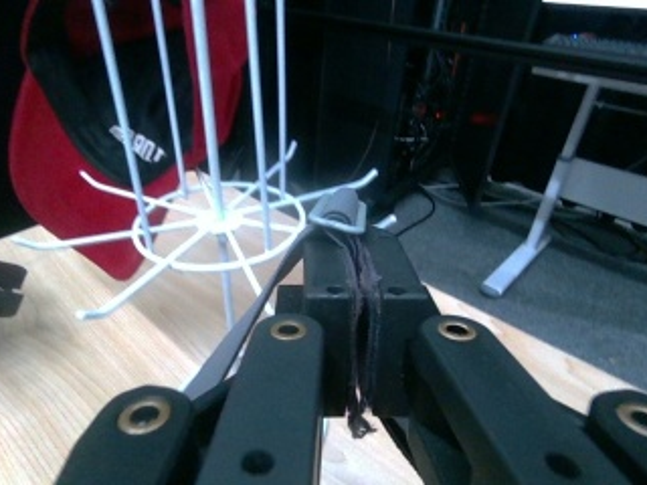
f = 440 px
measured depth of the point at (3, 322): 17.6 inches.
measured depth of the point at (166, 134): 14.4 inches.
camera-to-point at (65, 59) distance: 13.2 inches.
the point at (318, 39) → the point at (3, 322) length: 58.5 inches.
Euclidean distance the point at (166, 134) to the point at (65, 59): 3.7 inches.
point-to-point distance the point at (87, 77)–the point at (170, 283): 9.8 inches.
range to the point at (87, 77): 13.8 inches.
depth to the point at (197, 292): 20.0 inches.
